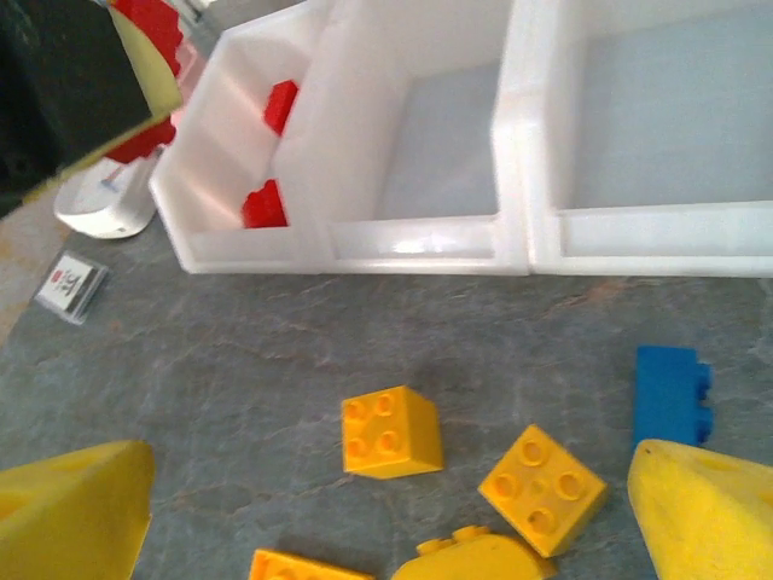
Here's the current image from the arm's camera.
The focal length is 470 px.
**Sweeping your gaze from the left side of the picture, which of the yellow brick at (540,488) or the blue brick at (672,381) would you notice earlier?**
The yellow brick.

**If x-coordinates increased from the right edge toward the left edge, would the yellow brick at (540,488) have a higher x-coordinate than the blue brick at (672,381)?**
Yes.

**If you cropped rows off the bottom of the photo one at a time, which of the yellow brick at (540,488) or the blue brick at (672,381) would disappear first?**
The yellow brick.

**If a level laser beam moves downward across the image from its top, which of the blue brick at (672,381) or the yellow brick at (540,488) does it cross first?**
The blue brick.

